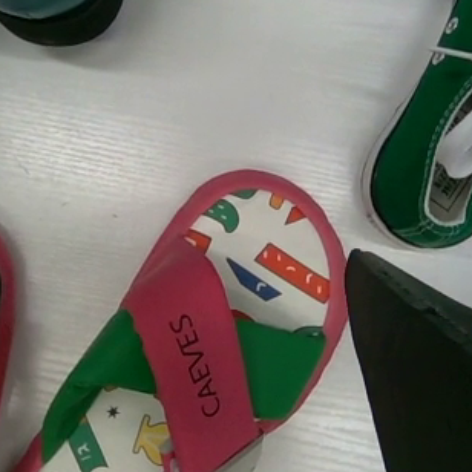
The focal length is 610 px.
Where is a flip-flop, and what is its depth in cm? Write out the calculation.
Location: (221, 339)
Endpoints: (97, 339), (259, 447)
Apparent size = √((259 − 97)² + (447 − 339)²) = 195 px
True size ≈ 9.0 cm
Distance from the camera = focal length × true size ÷ apparent size = 610 × 9.0 ÷ 195 = 28.2 cm
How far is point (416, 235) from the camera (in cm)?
28.3
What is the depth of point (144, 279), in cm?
27.6
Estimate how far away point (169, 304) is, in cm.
25.5
